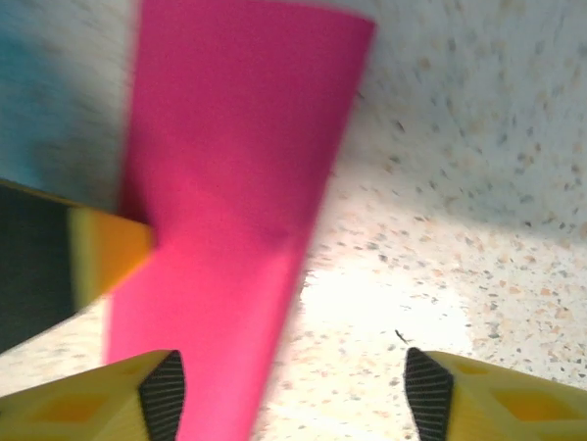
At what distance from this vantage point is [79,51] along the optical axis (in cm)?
14.6

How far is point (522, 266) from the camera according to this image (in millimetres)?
126

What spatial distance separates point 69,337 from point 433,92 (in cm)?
20.3

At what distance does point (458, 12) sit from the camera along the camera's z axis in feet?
0.363

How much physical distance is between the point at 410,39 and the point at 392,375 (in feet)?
0.400

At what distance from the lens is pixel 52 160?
164 millimetres

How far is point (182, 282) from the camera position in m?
0.163

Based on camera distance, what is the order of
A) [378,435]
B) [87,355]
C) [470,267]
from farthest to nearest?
[87,355], [378,435], [470,267]

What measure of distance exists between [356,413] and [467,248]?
0.086m

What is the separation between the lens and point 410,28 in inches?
4.52

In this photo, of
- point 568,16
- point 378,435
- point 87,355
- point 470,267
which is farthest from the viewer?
point 87,355

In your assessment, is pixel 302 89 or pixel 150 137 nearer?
pixel 302 89

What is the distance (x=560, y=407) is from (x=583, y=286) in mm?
78

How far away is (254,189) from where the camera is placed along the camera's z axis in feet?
0.468

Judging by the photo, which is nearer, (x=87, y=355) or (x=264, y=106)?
(x=264, y=106)

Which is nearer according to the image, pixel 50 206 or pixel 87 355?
pixel 50 206

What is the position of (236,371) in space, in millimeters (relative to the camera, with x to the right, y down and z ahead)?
(-26, 68, 171)

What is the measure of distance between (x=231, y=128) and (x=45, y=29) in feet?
0.276

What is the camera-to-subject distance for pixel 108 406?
0.213 ft

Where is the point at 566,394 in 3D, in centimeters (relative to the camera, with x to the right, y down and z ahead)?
(4.8, 3.1, 6.7)

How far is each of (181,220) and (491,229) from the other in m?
0.114

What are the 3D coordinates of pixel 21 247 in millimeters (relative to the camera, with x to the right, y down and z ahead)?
(-83, 8, 114)

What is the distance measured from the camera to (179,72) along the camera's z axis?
0.450ft
